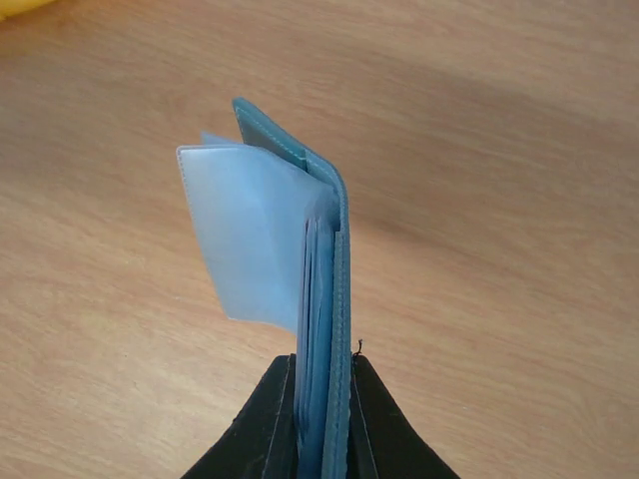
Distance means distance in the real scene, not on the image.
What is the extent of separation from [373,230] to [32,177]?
29.5 centimetres

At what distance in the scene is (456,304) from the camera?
302mm

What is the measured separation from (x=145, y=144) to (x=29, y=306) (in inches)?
6.57

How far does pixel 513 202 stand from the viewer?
306mm

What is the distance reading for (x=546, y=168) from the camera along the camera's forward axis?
30.7cm

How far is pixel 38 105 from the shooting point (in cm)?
34.1

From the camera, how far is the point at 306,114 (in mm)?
324

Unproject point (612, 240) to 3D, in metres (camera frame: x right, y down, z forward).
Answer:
(0.228, 0.003, 0.299)

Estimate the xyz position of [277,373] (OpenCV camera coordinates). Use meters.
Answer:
(-0.008, 0.028, 0.080)

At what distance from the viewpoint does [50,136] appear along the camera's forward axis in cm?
33.7

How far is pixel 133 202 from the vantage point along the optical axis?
327 mm

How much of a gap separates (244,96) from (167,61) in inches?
3.01

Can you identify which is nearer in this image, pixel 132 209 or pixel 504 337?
pixel 504 337

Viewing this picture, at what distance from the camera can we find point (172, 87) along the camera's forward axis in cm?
33.4

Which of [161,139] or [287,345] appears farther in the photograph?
[161,139]

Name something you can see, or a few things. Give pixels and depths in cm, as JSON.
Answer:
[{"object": "holder", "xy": [324, 299], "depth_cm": 7.6}]

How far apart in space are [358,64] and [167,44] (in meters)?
0.17
